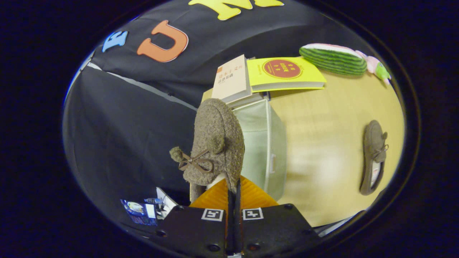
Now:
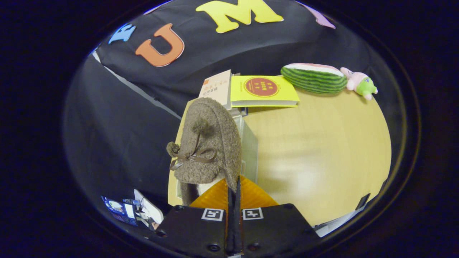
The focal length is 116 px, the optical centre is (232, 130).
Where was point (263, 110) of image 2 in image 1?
[287, 94]
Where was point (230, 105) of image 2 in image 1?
[250, 91]
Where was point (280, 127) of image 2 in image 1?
[309, 112]
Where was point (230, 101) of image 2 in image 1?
[249, 86]
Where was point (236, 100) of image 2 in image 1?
[257, 84]
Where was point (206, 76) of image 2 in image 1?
[218, 64]
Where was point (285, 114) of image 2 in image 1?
[312, 98]
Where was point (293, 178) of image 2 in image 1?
[326, 170]
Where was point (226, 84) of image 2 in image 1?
[241, 68]
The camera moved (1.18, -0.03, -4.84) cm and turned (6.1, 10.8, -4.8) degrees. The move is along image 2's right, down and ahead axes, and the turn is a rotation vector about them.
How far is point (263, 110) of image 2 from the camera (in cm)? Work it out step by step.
In image 1: (287, 94)
Lens distortion: too large to triangulate
Estimated depth: about 47.8 cm
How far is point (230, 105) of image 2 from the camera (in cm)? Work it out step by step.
In image 1: (250, 91)
Lens distortion: too large to triangulate
Estimated depth: about 42.0 cm
